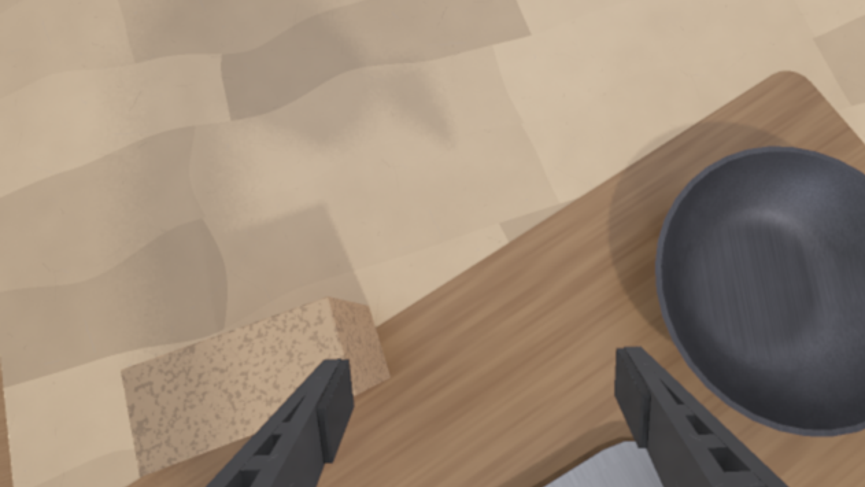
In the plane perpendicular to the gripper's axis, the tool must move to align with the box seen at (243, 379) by 94 mm left and 44 mm down.
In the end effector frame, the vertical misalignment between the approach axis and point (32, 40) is 96 mm up.
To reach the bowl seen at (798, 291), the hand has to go right.
